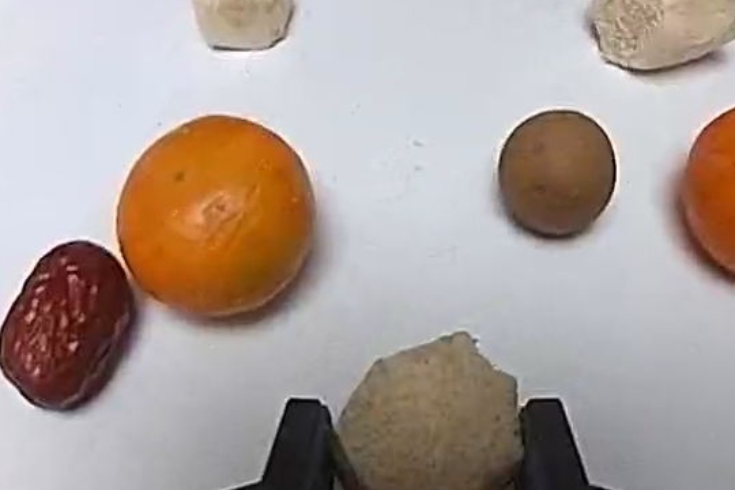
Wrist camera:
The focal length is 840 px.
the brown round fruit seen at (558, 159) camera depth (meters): 0.14
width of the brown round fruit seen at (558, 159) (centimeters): 2
